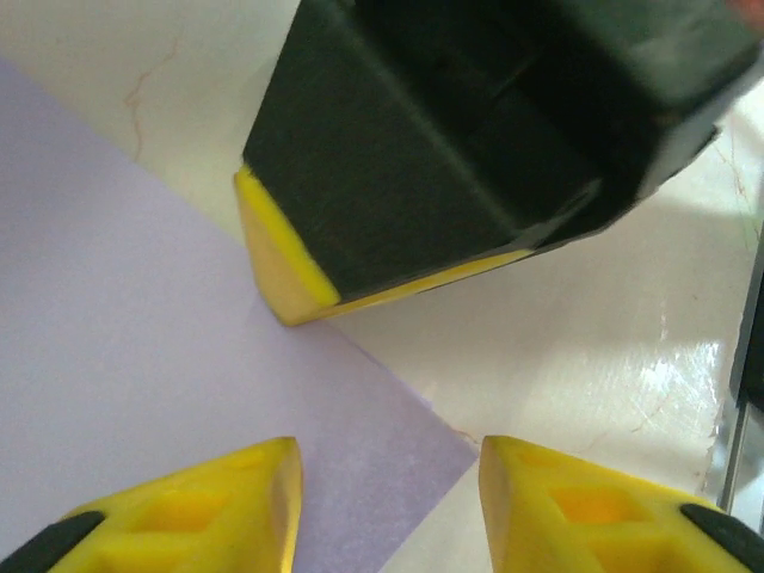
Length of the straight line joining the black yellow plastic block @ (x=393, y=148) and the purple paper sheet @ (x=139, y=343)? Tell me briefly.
Roughly 9.1 centimeters.
